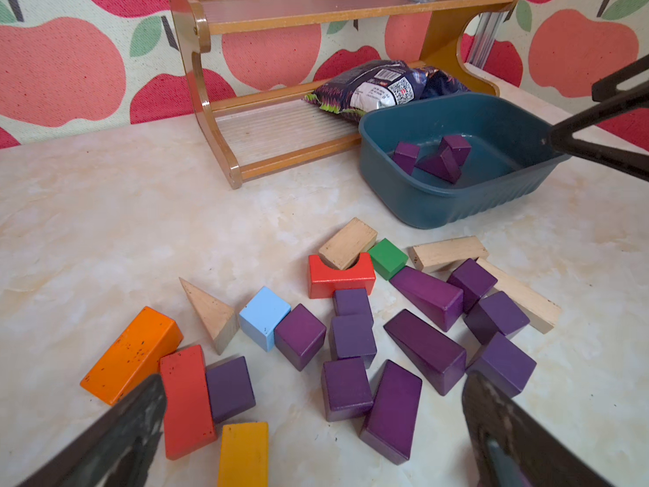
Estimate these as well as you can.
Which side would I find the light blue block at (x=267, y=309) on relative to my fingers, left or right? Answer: left
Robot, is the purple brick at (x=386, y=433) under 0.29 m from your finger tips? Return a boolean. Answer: true
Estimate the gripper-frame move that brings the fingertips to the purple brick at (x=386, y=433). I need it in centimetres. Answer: right by 4.9 cm, down by 11.0 cm, forward by 4.6 cm
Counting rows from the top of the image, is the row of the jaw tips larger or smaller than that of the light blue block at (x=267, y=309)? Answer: larger
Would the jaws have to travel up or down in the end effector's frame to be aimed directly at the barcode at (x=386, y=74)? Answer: up
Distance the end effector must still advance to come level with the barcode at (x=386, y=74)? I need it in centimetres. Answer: 40.6 cm
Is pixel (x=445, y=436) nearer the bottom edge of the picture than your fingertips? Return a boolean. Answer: true
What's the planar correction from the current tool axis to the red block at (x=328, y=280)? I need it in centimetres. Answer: right by 1.6 cm, down by 7.2 cm
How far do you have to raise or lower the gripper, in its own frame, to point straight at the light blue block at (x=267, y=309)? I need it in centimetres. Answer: down by 7.6 cm
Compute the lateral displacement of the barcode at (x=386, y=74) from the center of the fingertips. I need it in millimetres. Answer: right by 112 mm
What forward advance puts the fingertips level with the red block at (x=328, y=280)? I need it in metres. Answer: 0.142 m
